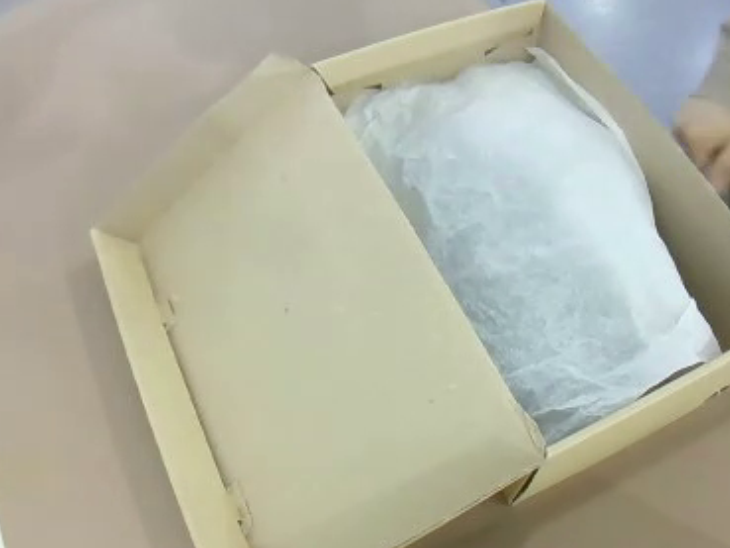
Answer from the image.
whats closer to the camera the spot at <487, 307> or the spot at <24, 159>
the spot at <487, 307>
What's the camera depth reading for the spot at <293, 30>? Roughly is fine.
29 inches
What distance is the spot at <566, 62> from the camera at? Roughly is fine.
22 inches
